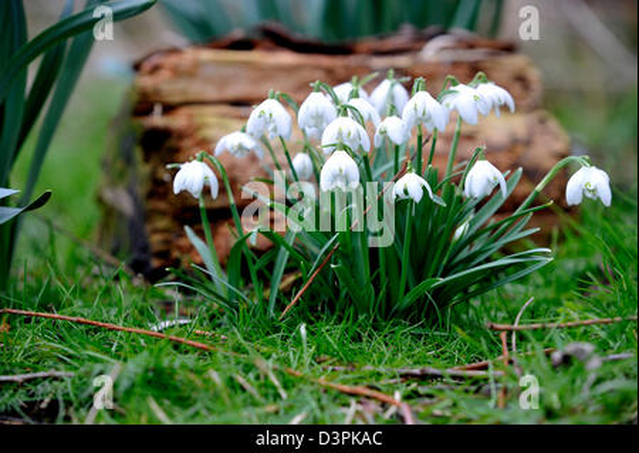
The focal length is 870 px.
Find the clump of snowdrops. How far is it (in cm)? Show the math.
Position in the image: (374, 203)
Edges: (186, 229), (608, 182)
Apparent size = sqrt((608 - 186)^2 + (229 - 182)^2) = 425 px
Real size: about 25.5 cm
Distance from the camera = focal length * real size / apparent size = 870 * 25.5 / 425 = 52.2 cm
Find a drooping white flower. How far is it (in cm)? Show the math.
Position in the image: (239, 145)
Edges: (217, 142), (263, 149)
Apparent size = sqrt((263 - 217)^2 + (149 - 142)^2) = 47 px
Real size: about 2.8 cm
Distance from the camera = focal length * real size / apparent size = 870 * 2.8 / 47 = 51.8 cm
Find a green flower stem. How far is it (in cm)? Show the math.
Position in the image: (237, 223)
Edges: (206, 154), (261, 297)
Apparent size = sqrt((261 - 206)^2 + (297 - 154)^2) = 153 px
Real size: about 9.5 cm
Distance from the camera = focal length * real size / apparent size = 870 * 9.5 / 153 = 54.0 cm
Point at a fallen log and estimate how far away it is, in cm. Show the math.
Position in the image: (244, 80)
Edges: (104, 161), (538, 80)
Apparent size = sqrt((538 - 104)^2 + (161 - 80)^2) = 441 px
Real size: about 37.7 cm
Distance from the camera = focal length * real size / apparent size = 870 * 37.7 / 441 = 74.4 cm
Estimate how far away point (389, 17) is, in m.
0.91
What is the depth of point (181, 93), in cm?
73.1
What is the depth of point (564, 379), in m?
0.42
